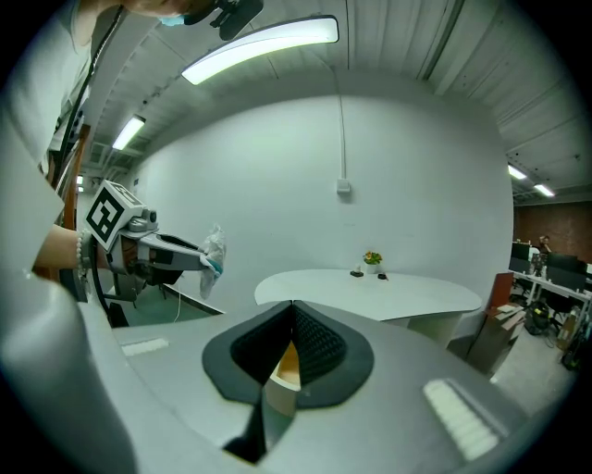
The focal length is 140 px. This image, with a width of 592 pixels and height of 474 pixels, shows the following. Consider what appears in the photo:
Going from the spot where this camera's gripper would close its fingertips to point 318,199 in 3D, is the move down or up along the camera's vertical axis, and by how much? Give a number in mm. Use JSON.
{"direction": "up", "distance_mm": 292}

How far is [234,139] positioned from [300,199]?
2.939 feet

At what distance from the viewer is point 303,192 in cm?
97.1

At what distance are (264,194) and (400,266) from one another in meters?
1.125

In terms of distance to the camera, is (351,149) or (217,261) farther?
(351,149)

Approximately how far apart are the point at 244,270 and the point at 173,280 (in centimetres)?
102.4

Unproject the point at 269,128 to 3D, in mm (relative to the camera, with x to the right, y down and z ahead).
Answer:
(-222, -895, 1009)

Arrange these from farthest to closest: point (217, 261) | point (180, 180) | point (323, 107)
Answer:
point (180, 180) > point (323, 107) > point (217, 261)

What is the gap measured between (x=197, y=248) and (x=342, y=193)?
0.900 metres

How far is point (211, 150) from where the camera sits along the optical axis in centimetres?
119.2

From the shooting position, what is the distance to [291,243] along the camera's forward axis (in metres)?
1.016

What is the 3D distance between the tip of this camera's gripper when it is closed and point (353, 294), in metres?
0.588

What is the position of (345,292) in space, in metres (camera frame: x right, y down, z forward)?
(0.233, 0.274, 0.609)

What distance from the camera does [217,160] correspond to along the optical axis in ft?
3.838

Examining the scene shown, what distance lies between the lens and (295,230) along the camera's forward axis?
1.003 meters

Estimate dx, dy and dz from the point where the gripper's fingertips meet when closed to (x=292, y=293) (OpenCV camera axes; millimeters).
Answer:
(-7, 212, 492)

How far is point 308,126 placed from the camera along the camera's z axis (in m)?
0.925

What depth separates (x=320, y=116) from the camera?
893 millimetres

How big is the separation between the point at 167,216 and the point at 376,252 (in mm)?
2331

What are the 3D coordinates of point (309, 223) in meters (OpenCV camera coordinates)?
(0.095, -0.073, 0.975)

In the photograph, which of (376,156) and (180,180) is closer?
(376,156)

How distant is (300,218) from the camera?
0.989m

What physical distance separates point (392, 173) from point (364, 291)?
784 mm

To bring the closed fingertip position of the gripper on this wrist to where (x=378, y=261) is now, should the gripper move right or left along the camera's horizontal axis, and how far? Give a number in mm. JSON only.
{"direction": "right", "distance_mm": 534}

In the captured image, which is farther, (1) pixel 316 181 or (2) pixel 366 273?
(1) pixel 316 181

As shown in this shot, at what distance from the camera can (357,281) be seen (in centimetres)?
71.8

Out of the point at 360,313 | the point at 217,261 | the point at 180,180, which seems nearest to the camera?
the point at 217,261
